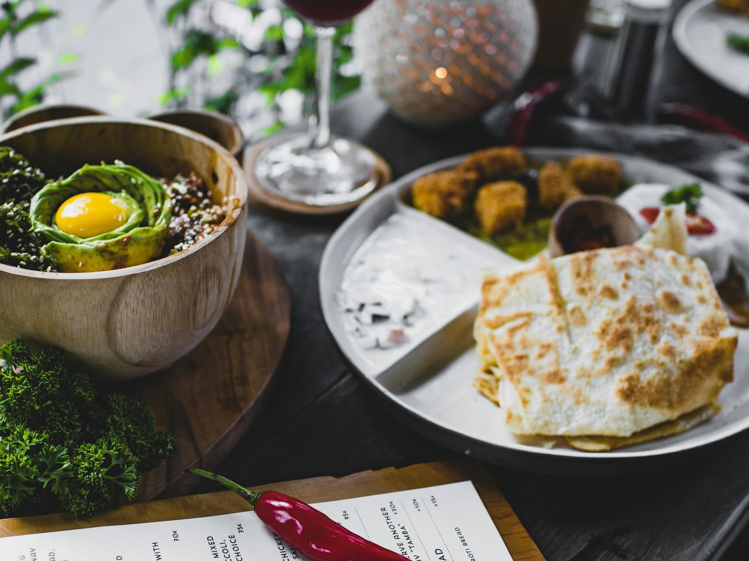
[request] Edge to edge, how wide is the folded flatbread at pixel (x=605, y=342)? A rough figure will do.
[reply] It measures about 132 mm.
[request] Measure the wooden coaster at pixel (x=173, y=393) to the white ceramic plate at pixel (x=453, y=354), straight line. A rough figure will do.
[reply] The distance is about 163 mm.
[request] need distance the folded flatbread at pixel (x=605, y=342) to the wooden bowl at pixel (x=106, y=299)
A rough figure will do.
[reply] Approximately 257 mm.
